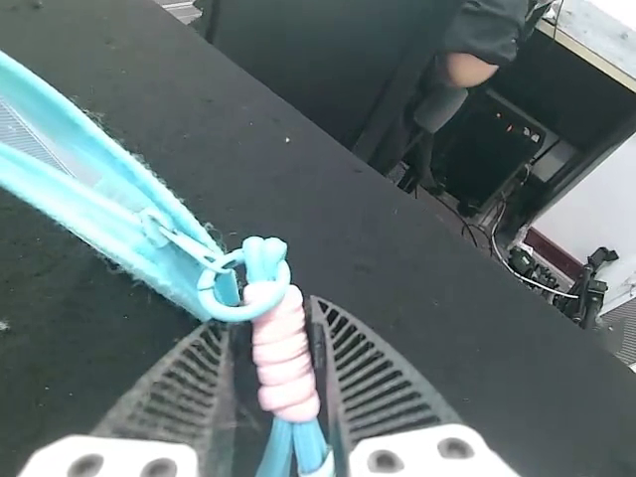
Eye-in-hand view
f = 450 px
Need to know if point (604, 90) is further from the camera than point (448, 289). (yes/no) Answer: Yes.
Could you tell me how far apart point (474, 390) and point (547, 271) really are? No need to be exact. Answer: Approximately 133 cm.
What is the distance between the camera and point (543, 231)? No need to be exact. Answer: Approximately 156 cm.
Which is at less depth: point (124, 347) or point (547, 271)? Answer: Point (124, 347).
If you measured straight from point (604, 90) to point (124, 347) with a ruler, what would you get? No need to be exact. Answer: Approximately 129 cm.
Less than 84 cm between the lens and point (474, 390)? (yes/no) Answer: Yes.
